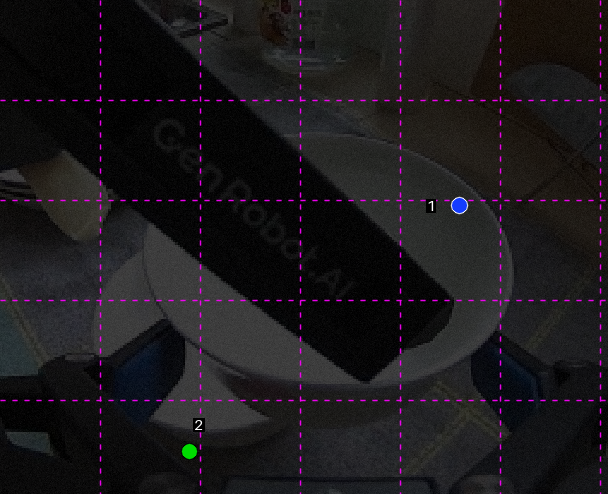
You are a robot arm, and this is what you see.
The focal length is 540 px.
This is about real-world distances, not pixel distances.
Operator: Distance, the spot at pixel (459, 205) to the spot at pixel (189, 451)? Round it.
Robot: approx. 7 inches
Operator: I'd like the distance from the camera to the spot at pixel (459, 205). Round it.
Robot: approx. 6 inches
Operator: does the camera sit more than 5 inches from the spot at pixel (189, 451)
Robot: yes
